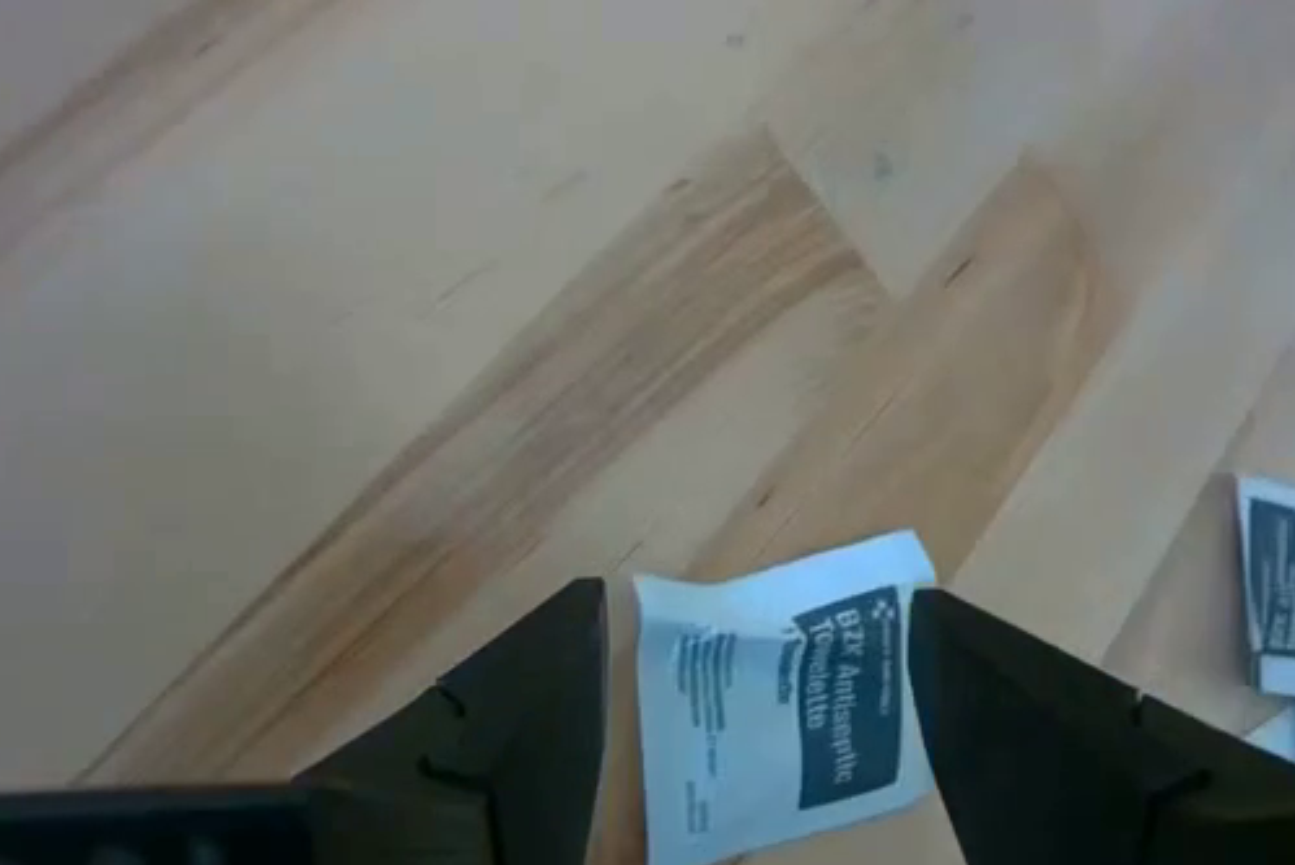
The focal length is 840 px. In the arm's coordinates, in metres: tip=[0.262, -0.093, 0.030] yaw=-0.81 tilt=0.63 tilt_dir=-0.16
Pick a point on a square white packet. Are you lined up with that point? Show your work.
Square white packet: at (782, 700)
Where the gripper would land if lowered vertically: (674, 600)
Error right in the image: about 0.019 m
Error up in the image: about -0.018 m
Image right, in the arm's axes = (cos(yaw), sin(yaw)) = (cos(-0.81), sin(-0.81)) = (0.689, -0.724)
Image up, in the arm's axes = (-sin(yaw), cos(yaw)) = (0.724, 0.689)
Move = error right * image right + error up * image up = 0.019 * (0.689, -0.724) + (-0.018) * (0.724, 0.689) = (0.000, -0.026) m
Target = tip + move = (0.262, -0.093) + (0.000, -0.026) = (0.262, -0.119) m
Length of the move = sqrt(0.000^2 + (-0.026)^2) = 0.026 m
Lined up (within 0.02 m)? 0.026 >= 0.02, so no
